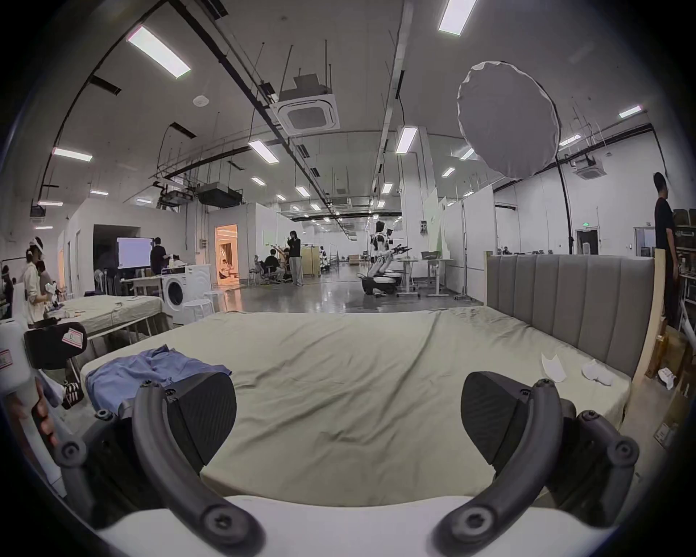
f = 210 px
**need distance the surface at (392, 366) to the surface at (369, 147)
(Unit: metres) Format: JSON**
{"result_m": 8.06}

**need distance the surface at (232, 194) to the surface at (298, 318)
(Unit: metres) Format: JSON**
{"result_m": 7.18}

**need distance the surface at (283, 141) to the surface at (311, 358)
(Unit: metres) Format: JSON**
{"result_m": 5.00}

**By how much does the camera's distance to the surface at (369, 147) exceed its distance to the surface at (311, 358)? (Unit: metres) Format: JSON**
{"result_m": 6.04}

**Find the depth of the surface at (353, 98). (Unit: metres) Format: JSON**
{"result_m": 4.26}

